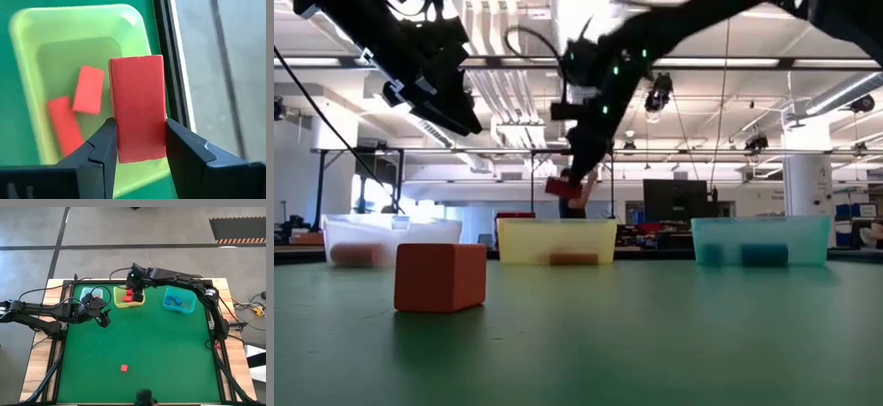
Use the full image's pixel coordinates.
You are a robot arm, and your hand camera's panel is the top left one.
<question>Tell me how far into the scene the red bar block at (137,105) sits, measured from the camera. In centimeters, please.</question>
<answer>9.5 centimeters</answer>
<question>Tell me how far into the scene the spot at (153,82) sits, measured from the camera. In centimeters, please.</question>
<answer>9.5 centimeters</answer>
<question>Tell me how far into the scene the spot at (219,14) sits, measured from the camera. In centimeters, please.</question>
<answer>153.0 centimeters</answer>
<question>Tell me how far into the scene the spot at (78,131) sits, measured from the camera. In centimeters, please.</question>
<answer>20.2 centimeters</answer>
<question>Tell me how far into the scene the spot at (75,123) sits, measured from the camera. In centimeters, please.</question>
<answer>20.0 centimeters</answer>
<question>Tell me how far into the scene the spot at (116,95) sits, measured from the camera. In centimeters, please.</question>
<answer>9.5 centimeters</answer>
